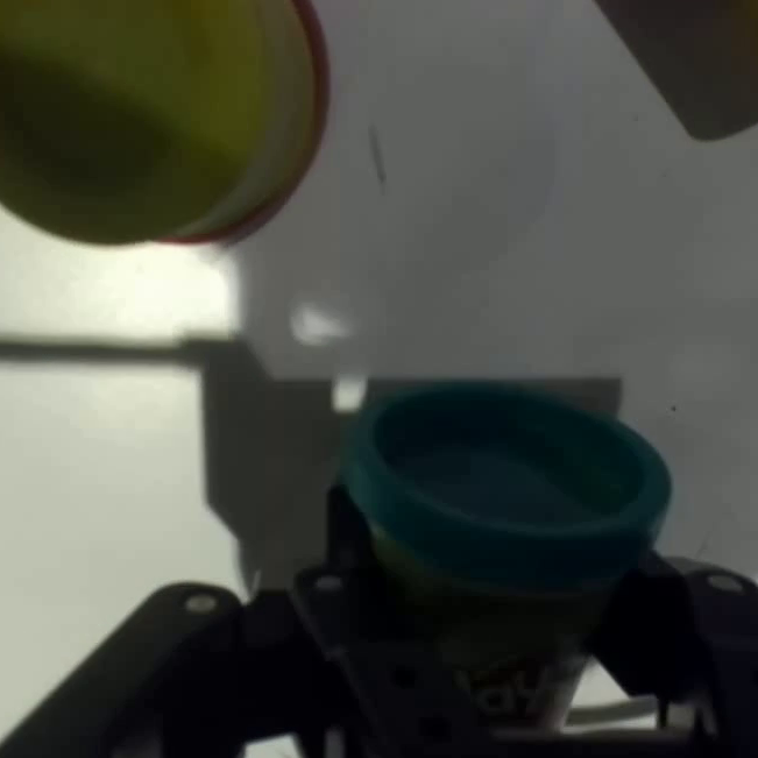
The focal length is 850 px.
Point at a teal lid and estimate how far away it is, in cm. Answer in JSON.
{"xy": [512, 484], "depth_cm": 14.8}
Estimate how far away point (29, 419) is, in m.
0.17
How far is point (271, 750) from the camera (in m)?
0.19
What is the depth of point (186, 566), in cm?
17.8
